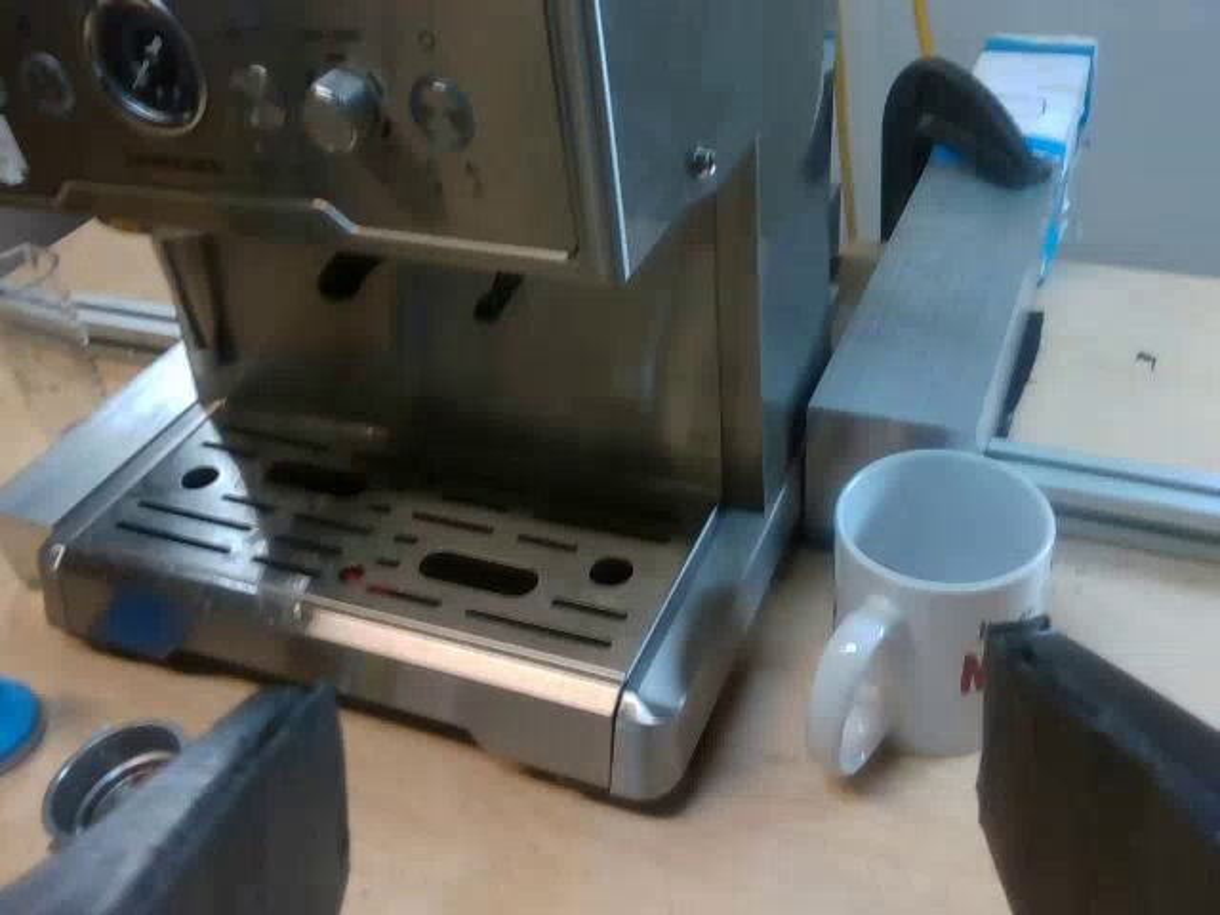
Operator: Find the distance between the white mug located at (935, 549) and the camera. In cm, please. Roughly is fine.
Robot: 49 cm
